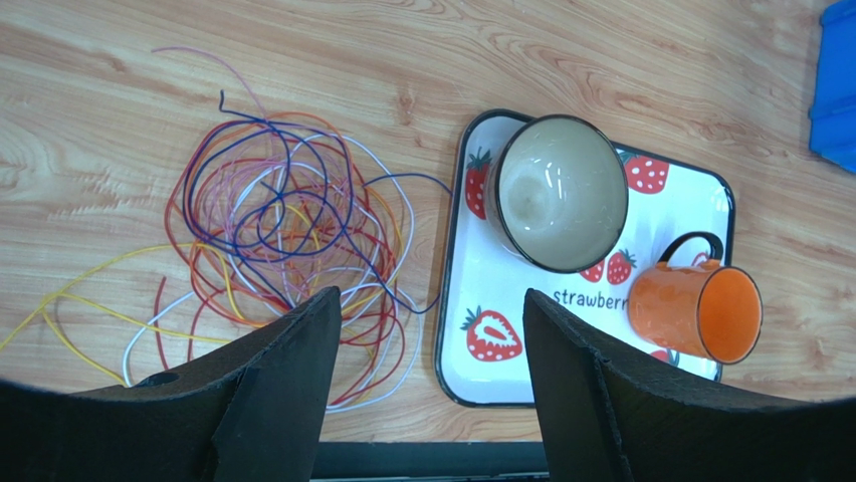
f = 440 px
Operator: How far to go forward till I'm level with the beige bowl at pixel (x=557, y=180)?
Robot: 0.220 m
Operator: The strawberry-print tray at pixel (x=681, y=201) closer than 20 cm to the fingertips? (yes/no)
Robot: no
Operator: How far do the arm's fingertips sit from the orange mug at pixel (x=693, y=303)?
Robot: 0.330 m
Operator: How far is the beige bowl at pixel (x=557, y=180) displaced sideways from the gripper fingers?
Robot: right by 0.111 m
